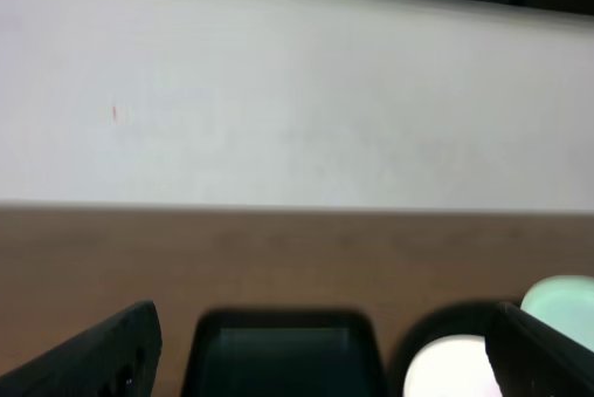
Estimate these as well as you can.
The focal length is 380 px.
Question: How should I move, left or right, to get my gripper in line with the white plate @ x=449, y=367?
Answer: Right

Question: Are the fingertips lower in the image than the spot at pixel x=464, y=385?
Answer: No

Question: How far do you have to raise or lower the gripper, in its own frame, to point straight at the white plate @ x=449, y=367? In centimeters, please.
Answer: Down: 28 centimeters

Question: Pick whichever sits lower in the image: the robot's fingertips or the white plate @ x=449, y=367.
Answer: The white plate @ x=449, y=367

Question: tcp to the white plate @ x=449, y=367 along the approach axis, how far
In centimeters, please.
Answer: 21 centimeters

